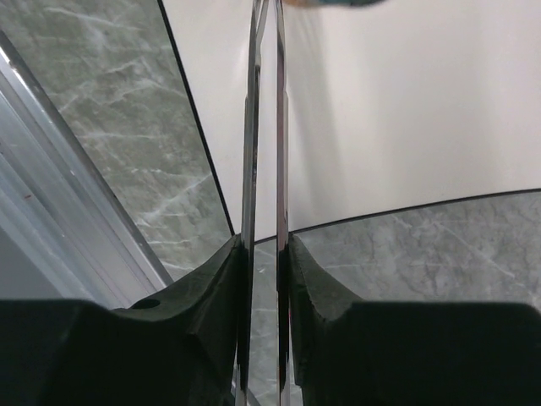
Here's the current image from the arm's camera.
(1) Pixel (x=456, y=248) and pixel (x=403, y=34): distance?
[A] 0.17 m
[B] 0.08 m
Solution: A
(2) How far from the camera would you say pixel (x=315, y=54) is?
[A] 0.33 m
[B] 0.18 m
[C] 0.06 m
[D] 0.10 m
Solution: B
(3) What's the as-the-crow-flies distance from pixel (x=51, y=222) to pixel (x=527, y=155)?
[A] 0.33 m
[B] 0.64 m
Solution: A
(4) What's the distance to pixel (x=456, y=248) from the camera position?
[A] 0.45 m
[B] 0.79 m
[C] 0.26 m
Solution: C
(5) What's the camera depth reading for pixel (x=377, y=33)?
[A] 0.27 m
[B] 0.43 m
[C] 0.18 m
[D] 0.11 m
Solution: C
(6) I need the actual distance from pixel (x=377, y=33) to pixel (x=315, y=54), not the on-screen one.
[A] 0.07 m
[B] 0.09 m
[C] 0.03 m
[D] 0.05 m
Solution: C
(7) So is pixel (x=527, y=155) further from the camera than 0.5 m, would you say?
[A] Yes
[B] No
Solution: B
